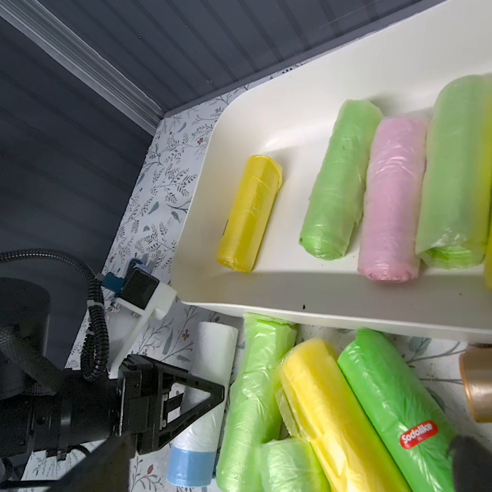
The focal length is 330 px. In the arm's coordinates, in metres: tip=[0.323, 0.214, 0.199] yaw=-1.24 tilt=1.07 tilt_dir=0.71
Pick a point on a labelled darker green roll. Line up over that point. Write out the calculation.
Labelled darker green roll: at (415, 429)
Spot straight below the gripper: (424, 457)
Gap right in the image ~ -0.003 m
Gap up in the image ~ 0.014 m
Image right, in the arm's axes = (cos(yaw), sin(yaw)) = (cos(-1.24), sin(-1.24)) = (0.325, -0.946)
Image up, in the arm's axes = (-sin(yaw), cos(yaw)) = (0.946, 0.325)
Move = gap right * image right + gap up * image up = -0.003 * (0.325, -0.946) + 0.014 * (0.946, 0.325) = (0.012, 0.007) m
Goal = tip + move = (0.323, 0.214) + (0.012, 0.007) = (0.335, 0.221) m
Distance to move = sqrt(0.012**2 + 0.007**2) = 0.014 m
Lined up to begin with (within 0.02 m)? 0.014 < 0.02, so yes
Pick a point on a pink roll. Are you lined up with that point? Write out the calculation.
Pink roll: at (390, 262)
Spot straight below the gripper: (424, 457)
Gap right in the image ~ -0.002 m
Gap up in the image ~ 0.124 m
Image right, in the arm's axes = (cos(yaw), sin(yaw)) = (cos(-1.24), sin(-1.24)) = (0.325, -0.946)
Image up, in the arm's axes = (-sin(yaw), cos(yaw)) = (0.946, 0.325)
Move = gap right * image right + gap up * image up = -0.002 * (0.325, -0.946) + 0.124 * (0.946, 0.325) = (0.117, 0.042) m
Goal = tip + move = (0.323, 0.214) + (0.117, 0.042) = (0.440, 0.256) m
Distance to move = sqrt(0.117**2 + 0.042**2) = 0.124 m
Lined up (within 0.02 m)? 0.124 >= 0.02, so no
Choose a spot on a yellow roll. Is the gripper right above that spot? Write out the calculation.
Yellow roll: at (238, 248)
Spot straight below the gripper: (424, 457)
Gap right in the image ~ -0.167 m
Gap up in the image ~ 0.191 m
Image right, in the arm's axes = (cos(yaw), sin(yaw)) = (cos(-1.24), sin(-1.24)) = (0.325, -0.946)
Image up, in the arm's axes = (-sin(yaw), cos(yaw)) = (0.946, 0.325)
Move = gap right * image right + gap up * image up = -0.167 * (0.325, -0.946) + 0.191 * (0.946, 0.325) = (0.126, 0.220) m
Goal = tip + move = (0.323, 0.214) + (0.126, 0.220) = (0.449, 0.434) m
Distance to move = sqrt(0.126**2 + 0.220**2) = 0.254 m
Lined up (within 0.02 m)? 0.254 >= 0.02, so no
